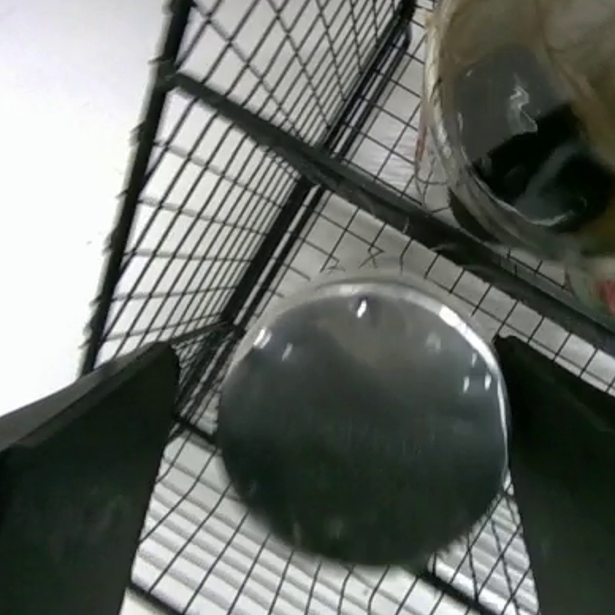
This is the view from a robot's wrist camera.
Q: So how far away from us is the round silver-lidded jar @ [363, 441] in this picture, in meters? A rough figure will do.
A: From where the picture was taken, the round silver-lidded jar @ [363, 441] is about 0.11 m away.
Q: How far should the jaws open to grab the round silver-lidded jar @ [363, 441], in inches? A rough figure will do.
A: From the image, the width of the round silver-lidded jar @ [363, 441] is estimated at 2 in.
